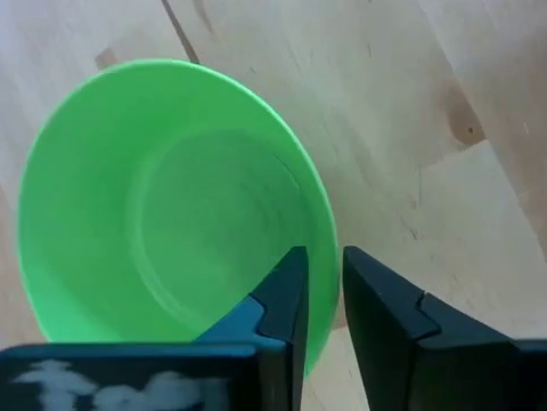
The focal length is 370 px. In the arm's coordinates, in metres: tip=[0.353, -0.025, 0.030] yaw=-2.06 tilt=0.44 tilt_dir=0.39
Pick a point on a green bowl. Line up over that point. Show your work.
Green bowl: at (174, 195)
Going straight down, the gripper lands at: (359, 245)
Offset right in the image ~ -0.066 m
Offset up in the image ~ 0.018 m
Image right, in the arm's axes = (cos(yaw), sin(yaw)) = (cos(-2.06), sin(-2.06)) = (-0.470, -0.883)
Image up, in the arm's axes = (-sin(yaw), cos(yaw)) = (0.883, -0.470)
Move = offset right * image right + offset up * image up = -0.066 * (-0.470, -0.883) + 0.018 * (0.883, -0.470) = (0.047, 0.050) m
Goal = tip + move = (0.353, -0.025) + (0.047, 0.050) = (0.400, 0.025) m
Length of the move = sqrt(0.047**2 + 0.050**2) = 0.069 m
Already lined up (within 0.02 m)? 0.069 >= 0.02, so no
